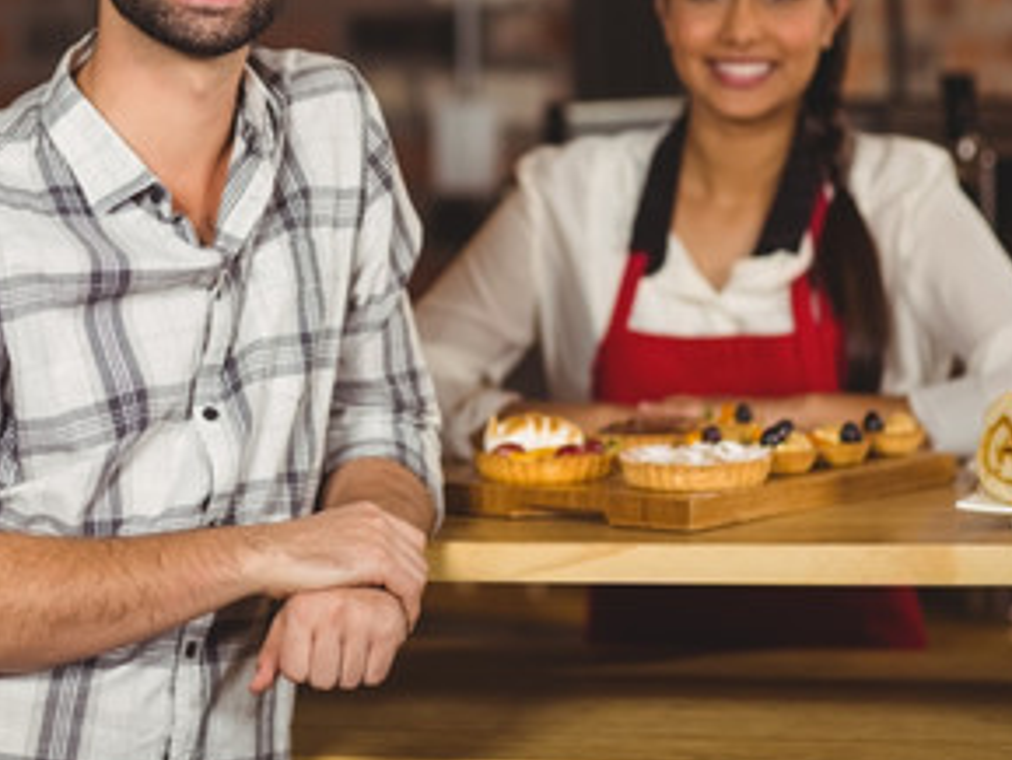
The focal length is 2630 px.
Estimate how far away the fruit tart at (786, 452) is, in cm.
245.3
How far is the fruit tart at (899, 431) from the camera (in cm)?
257.2
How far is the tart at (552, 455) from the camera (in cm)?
245.9
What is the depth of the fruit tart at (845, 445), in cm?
250.8
